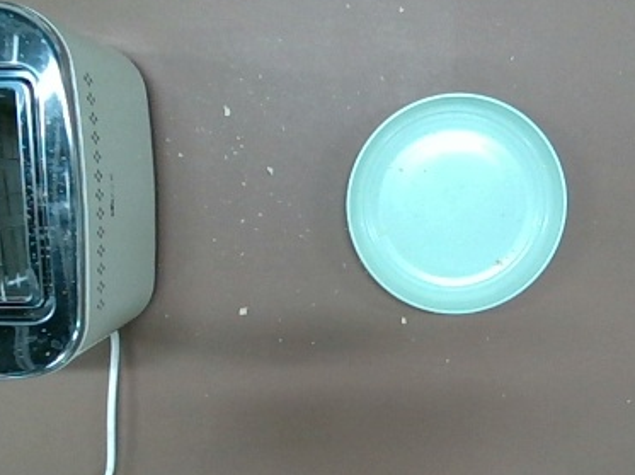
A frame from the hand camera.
Find the distance between pixel x=191, y=12 and the camera.
A) 60.2 centimeters B) 108.3 centimeters
A)
Depth reading at pixel x=263, y=51?
A) 129.6 centimeters B) 60.2 centimeters
B)
I need to know: is pixel x=457, y=452 over 33 centimeters from the camera?
A) Yes B) No
A)
Could you tell me how far apart pixel x=191, y=12 and pixel x=489, y=446 really are?
A) 49.3 centimeters B) 33.2 centimeters C) 73.3 centimeters
A)
Is pixel x=343, y=467 at less than 30 centimeters from the camera?
A) Yes B) No
B)
How far back from the lens is pixel x=489, y=446?
A) 21.7 centimeters B) 107.4 centimeters C) 63.0 centimeters D) 37.0 centimeters
C)
I'd like the distance from the camera to pixel x=310, y=465.
A) 64.2 centimeters B) 41.7 centimeters
A)
Taking depth into account, what's the distance between pixel x=457, y=452 and pixel x=263, y=51?
A) 42.1 centimeters B) 19.6 centimeters
A)
